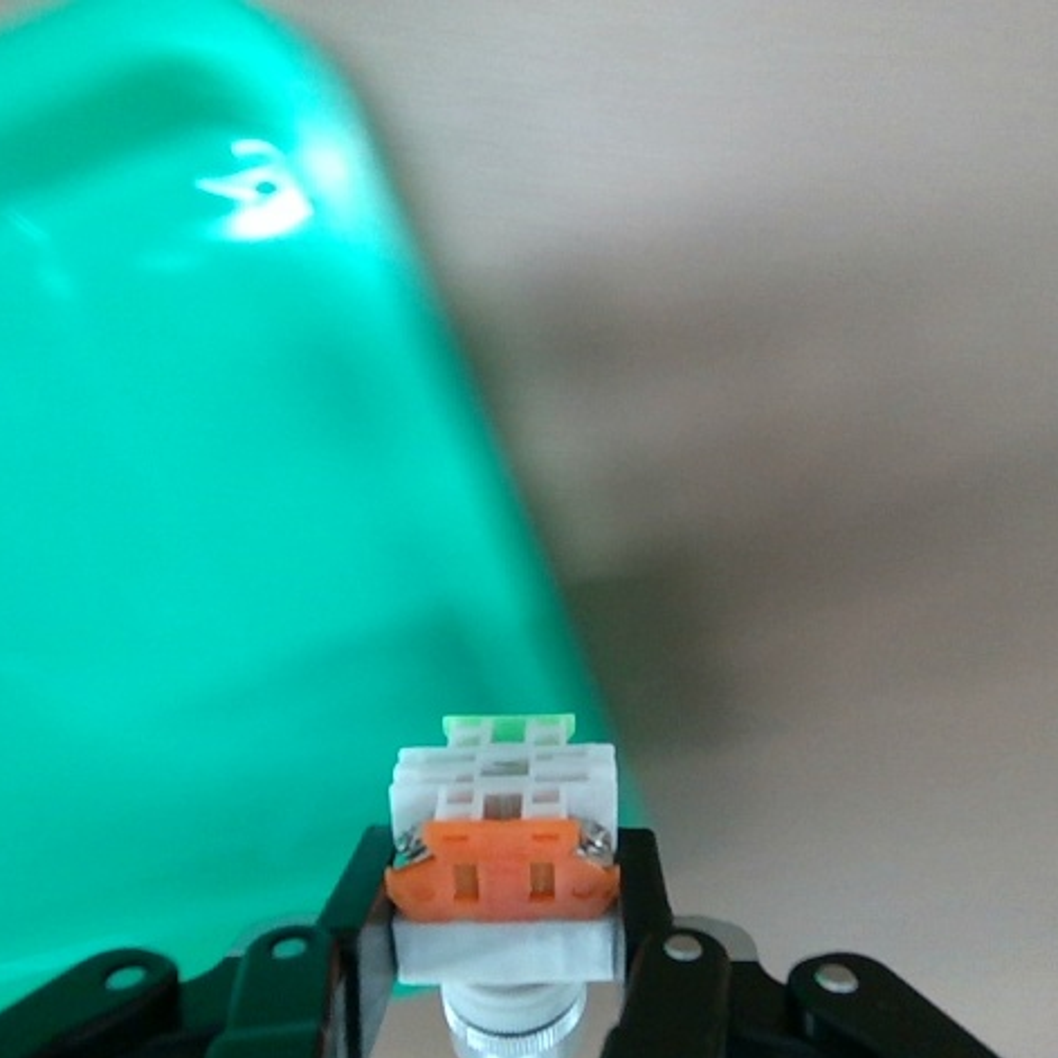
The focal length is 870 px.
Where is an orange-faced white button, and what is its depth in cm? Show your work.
Position in the image: (504, 854)
Endpoints: (392, 901), (619, 892)
Span in the image = sqrt((619 - 392)^2 + (901 - 892)^2) = 227 px
True span: about 3.5 cm
Depth = focal length * true span / span in the image = 870 * 3.5 / 227 = 13.4 cm
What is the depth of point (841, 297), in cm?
21.4
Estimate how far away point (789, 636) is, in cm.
24.8
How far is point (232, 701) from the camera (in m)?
0.26
